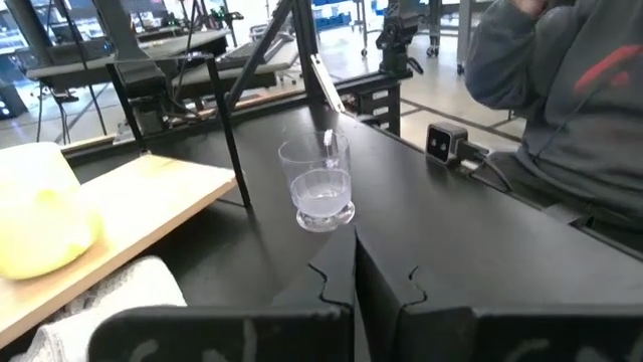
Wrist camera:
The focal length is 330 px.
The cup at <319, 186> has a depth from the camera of 32.7 centimetres.
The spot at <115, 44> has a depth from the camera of 59.0 centimetres.
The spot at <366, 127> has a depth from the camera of 60.1 centimetres.
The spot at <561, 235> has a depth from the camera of 29.8 centimetres.
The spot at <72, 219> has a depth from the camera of 27.4 centimetres.
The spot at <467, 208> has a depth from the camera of 35.3 centimetres.
